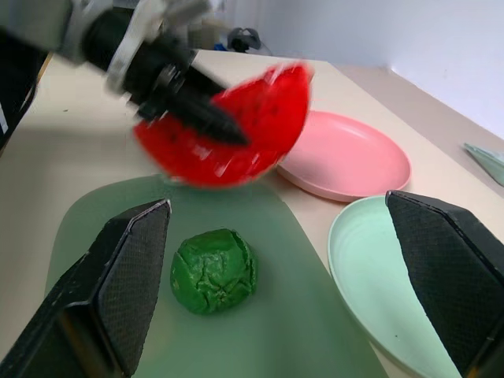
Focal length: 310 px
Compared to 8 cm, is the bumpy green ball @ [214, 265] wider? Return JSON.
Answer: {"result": false}
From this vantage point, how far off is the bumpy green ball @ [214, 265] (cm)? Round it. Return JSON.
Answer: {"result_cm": 19}
